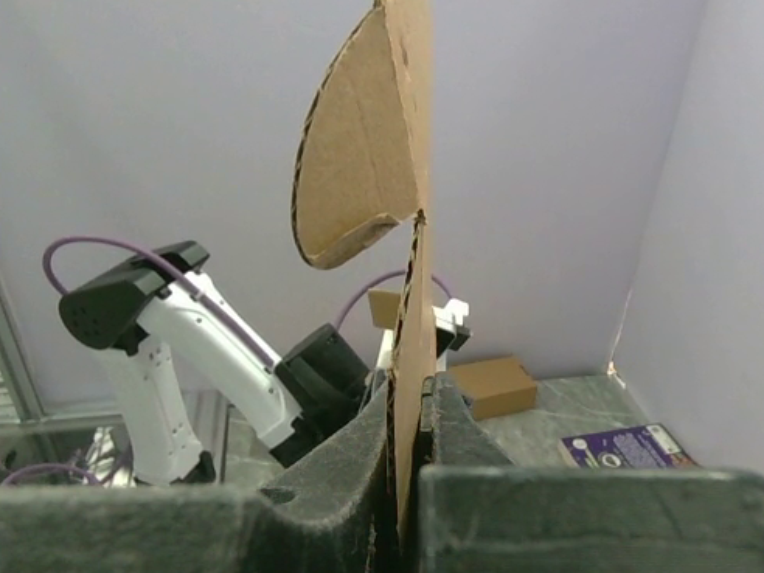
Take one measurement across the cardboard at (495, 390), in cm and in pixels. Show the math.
Real span ≈ 10.3 cm
Opposite edges: (489, 360), (500, 415)
Span in pixels = √((500 - 489)² + (415 - 360)²) = 56 px
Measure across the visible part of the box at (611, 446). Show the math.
Real span ≈ 20.5 cm
Opposite edges: (559, 446), (679, 446)
Span in pixels = 679 - 559 = 120 px
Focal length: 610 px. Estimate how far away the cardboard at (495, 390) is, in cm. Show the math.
Distance = focal length × real span / span in pixels = 610 × 10.3 / 56 = 112.2 cm
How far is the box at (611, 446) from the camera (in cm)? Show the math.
Distance = focal length × real span / span in pixels = 610 × 20.5 / 120 = 104.2 cm
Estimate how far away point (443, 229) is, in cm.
98.2
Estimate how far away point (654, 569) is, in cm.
3.1
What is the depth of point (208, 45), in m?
0.760
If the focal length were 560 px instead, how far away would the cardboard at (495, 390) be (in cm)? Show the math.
Distance = focal length × real span / span in pixels = 560 × 10.3 / 56 = 103.0 cm
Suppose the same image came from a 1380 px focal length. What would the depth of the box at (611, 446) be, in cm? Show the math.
Distance = focal length × real span / span in pixels = 1380 × 20.5 / 120 = 235.8 cm
